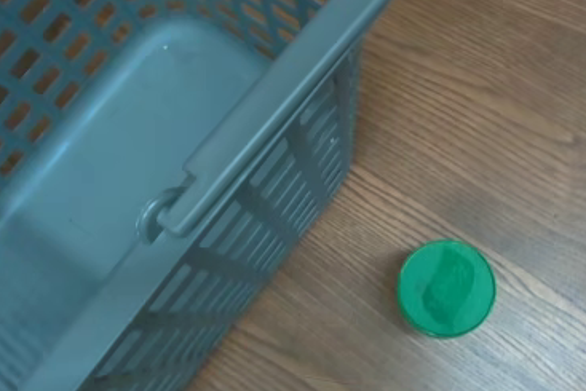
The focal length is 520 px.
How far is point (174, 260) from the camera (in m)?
0.190
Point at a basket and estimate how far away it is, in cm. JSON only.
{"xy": [96, 118], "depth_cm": 44.5}
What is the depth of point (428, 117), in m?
0.456
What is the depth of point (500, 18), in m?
0.466
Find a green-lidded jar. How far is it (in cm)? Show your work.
Pixel: (447, 278)
Edges: (398, 288), (495, 288)
Size in pixels = 495 - 398 = 97 px
True size ~ 6.4 cm
Depth = focal length * true size / size in pixels = 520 * 6.4 / 97 = 34.3 cm
